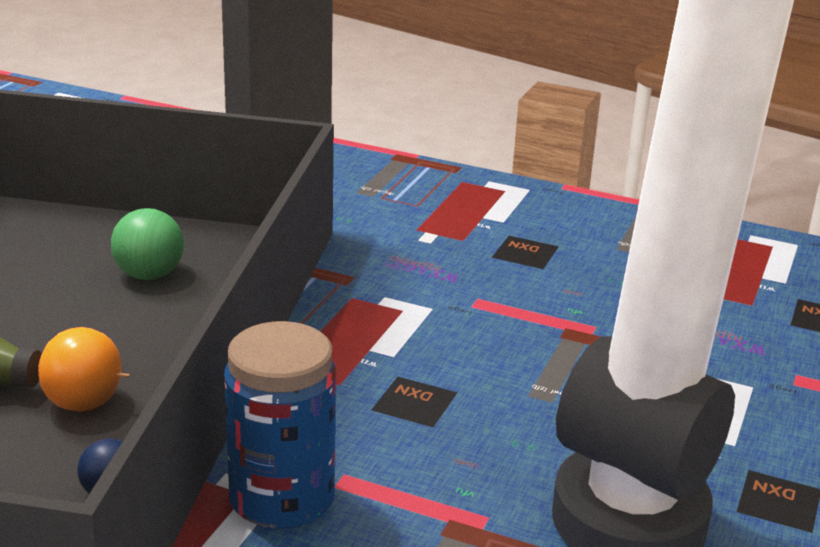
camera-to-jar at (280, 424) distance	81 centimeters
camera range to the point at (736, 35)	70 centimeters
the ball at (147, 244) depth estimate	112 centimeters
the point at (90, 271) distance to camera	117 centimeters
camera depth of the point at (776, 161)	318 centimeters
